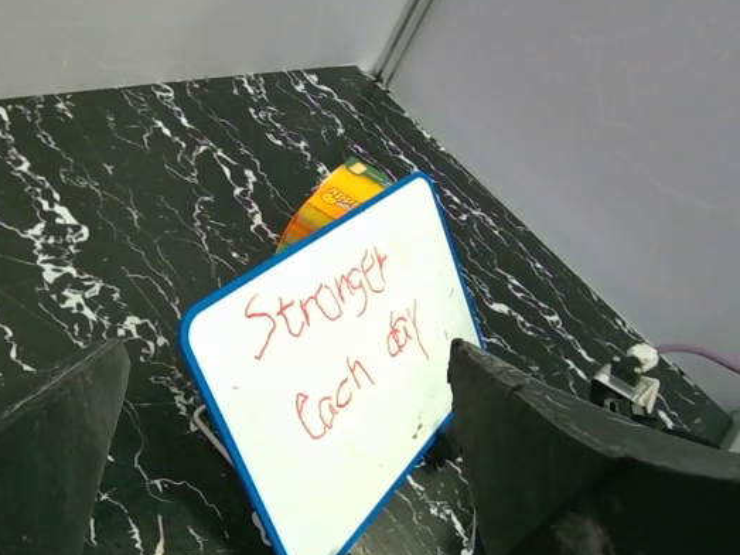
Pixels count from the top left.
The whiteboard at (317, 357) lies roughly 0.24 meters from the fingertips.
